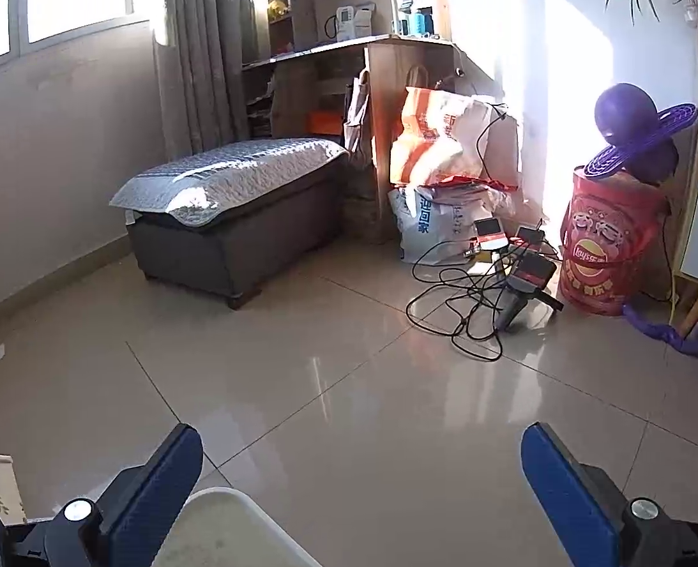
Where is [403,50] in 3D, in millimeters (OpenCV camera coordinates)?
(168, -771, 1125)

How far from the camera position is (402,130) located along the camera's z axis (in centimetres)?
121.4

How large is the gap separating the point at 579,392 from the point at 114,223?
5.995 feet

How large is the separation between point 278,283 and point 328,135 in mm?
747

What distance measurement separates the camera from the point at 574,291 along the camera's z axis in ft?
3.00

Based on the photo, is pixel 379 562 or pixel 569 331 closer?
pixel 379 562

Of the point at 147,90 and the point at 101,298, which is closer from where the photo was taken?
the point at 101,298

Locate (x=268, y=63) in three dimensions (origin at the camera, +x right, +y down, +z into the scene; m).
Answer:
(-0.331, -0.901, 1.407)

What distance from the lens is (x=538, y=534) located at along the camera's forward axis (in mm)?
444

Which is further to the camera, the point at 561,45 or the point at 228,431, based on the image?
the point at 561,45

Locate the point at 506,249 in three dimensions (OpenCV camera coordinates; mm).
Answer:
(435, -99, 1036)

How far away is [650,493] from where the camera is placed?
44.1 centimetres

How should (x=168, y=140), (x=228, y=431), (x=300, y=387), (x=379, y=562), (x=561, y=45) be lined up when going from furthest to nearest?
(x=168, y=140)
(x=561, y=45)
(x=300, y=387)
(x=228, y=431)
(x=379, y=562)

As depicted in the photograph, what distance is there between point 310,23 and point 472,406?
71.17 inches

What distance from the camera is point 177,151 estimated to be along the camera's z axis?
1424 mm

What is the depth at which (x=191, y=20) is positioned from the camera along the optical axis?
3.987 ft

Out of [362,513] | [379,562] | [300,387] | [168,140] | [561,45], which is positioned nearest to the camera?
[379,562]

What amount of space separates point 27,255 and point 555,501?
1878 mm

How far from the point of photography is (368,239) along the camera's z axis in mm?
1371

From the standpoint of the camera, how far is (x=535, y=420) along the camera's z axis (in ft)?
2.08

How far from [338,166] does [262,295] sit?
50.0 cm

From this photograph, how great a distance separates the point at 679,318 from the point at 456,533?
802mm

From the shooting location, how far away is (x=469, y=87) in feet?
3.80
